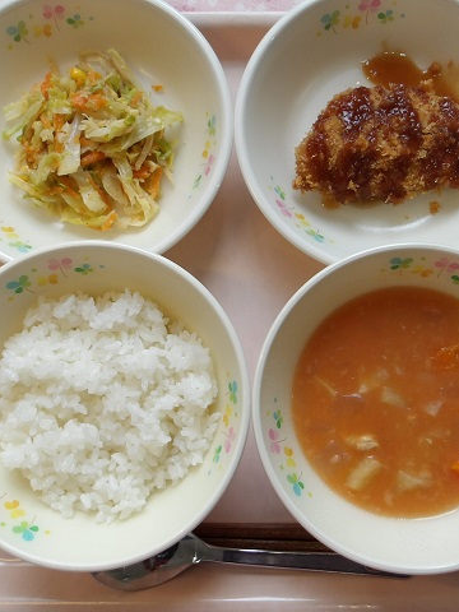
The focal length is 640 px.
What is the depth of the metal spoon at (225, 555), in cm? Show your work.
Opposite edges: (117, 589), (401, 575)
True size across the line of sight ≈ 13.8 cm
Size in pixels = √((401 - 117)² + (589 - 575)²) = 284 px
Distance = focal length · true size / size in pixels = 640 · 13.8 / 284 = 31.1 cm
